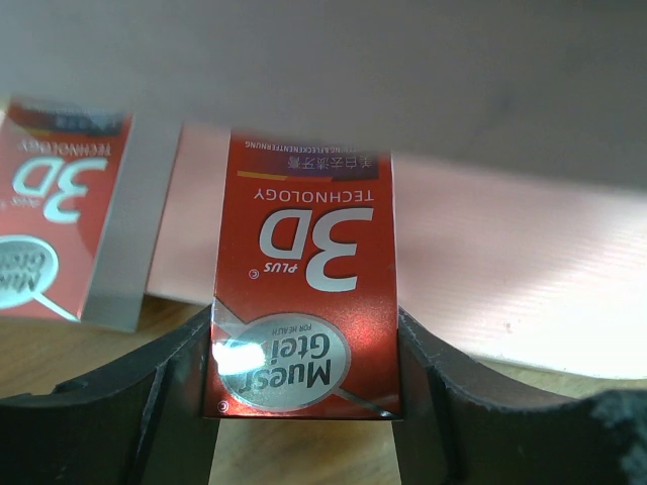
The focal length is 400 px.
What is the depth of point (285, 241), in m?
0.122
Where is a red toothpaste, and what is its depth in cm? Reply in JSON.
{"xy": [304, 325], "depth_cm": 11.4}
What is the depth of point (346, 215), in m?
0.126
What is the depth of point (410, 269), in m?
0.180
